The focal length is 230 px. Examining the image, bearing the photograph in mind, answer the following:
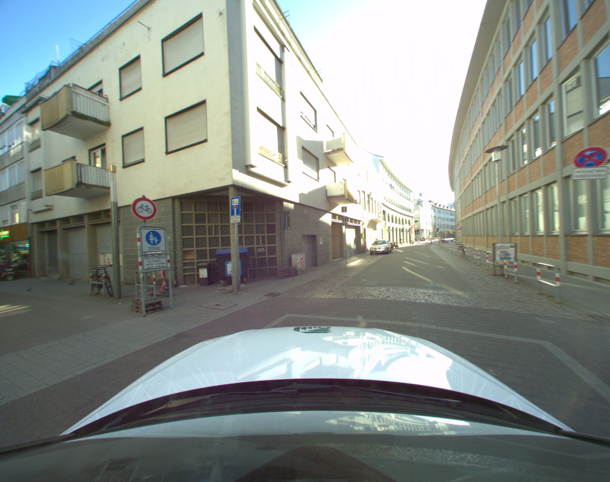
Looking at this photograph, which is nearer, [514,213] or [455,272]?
[455,272]

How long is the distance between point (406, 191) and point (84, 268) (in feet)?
222

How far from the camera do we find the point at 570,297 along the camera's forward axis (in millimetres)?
5511

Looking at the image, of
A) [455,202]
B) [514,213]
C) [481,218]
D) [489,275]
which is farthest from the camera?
[455,202]

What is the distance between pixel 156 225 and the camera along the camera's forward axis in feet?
32.0

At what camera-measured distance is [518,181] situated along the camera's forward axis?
37.6 ft

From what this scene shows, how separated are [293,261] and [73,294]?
29.2 feet

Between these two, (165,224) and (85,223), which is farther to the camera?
(85,223)

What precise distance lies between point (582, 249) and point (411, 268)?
5340 mm

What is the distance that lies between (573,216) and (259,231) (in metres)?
11.6

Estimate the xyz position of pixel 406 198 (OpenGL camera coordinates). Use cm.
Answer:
(2747, 1151, -6430)

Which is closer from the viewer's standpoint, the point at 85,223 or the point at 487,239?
the point at 85,223

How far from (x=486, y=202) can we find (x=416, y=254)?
244 inches

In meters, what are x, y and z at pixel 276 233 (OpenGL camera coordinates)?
(-1.55, 0.31, -10.72)

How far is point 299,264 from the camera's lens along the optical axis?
438 inches

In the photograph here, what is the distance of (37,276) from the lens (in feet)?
51.5

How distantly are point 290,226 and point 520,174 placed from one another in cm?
1153

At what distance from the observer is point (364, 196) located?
28126mm

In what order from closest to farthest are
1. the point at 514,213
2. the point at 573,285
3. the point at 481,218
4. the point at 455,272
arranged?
the point at 573,285, the point at 455,272, the point at 514,213, the point at 481,218

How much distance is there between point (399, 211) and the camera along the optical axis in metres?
55.9

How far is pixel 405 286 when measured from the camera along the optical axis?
696cm

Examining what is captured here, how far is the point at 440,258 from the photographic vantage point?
50.6ft

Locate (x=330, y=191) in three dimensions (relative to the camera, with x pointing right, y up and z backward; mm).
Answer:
(1448, 3260, -15633)
